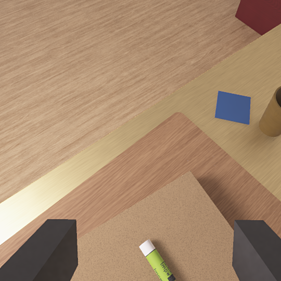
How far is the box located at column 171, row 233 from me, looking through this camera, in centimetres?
37.3
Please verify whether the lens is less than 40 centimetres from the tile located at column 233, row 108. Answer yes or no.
no
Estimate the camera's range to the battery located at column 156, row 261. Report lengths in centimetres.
33.9
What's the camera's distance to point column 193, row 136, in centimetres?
50.6
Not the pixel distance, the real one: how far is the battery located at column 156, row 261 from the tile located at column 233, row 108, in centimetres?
36.8
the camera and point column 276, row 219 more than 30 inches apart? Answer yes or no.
no
